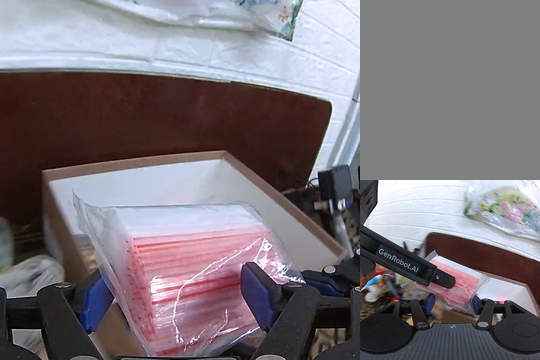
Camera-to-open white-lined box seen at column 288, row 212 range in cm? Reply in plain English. Estimated at 44.4 centimetres.
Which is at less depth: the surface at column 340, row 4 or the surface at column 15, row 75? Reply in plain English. The surface at column 15, row 75 is the nearer one.
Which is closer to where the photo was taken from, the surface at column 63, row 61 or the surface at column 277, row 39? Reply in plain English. Pretty sure it's the surface at column 63, row 61.
